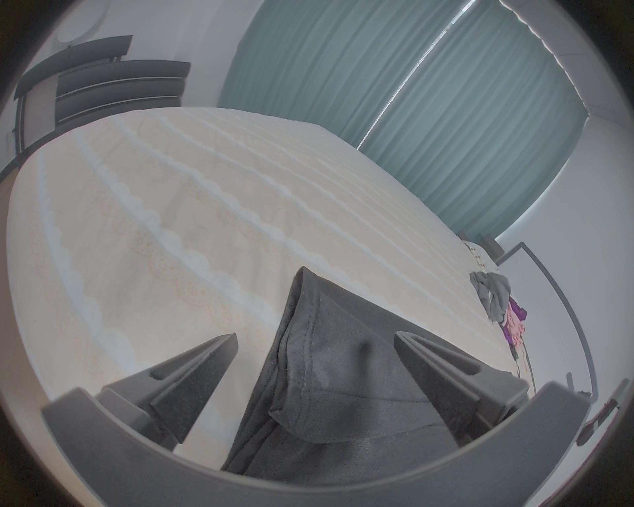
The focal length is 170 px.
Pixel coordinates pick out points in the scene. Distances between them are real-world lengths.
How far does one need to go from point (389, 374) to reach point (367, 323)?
5.1cm

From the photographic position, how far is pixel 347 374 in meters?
0.109

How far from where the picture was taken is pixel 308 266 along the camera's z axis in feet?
0.561

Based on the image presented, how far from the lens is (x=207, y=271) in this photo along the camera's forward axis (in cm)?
11.5

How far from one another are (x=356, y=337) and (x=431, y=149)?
1686mm

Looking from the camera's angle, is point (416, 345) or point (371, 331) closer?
point (416, 345)

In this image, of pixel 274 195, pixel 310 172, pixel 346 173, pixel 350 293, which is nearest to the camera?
pixel 350 293

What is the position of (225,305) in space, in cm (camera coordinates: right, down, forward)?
(-6.3, 3.6, 10.8)

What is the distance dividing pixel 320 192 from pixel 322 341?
0.243 m

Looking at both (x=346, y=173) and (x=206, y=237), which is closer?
(x=206, y=237)

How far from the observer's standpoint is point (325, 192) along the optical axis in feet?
0.991

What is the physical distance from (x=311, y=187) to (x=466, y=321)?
16.88 inches

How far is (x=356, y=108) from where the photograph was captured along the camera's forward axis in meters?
1.173

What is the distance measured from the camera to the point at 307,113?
1.316 metres

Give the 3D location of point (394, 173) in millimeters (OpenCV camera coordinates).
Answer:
(701, -725, 1368)

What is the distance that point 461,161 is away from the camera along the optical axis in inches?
43.10

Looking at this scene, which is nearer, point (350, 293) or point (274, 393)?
point (274, 393)

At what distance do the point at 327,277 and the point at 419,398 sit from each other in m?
0.157

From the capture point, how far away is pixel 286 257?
16.4 cm

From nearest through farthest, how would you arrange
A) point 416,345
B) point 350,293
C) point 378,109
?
point 416,345 → point 350,293 → point 378,109

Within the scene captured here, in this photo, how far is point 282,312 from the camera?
12.7 cm

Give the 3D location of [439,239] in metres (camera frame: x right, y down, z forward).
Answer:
(0.500, -0.059, 0.605)

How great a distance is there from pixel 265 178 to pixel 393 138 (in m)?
1.503
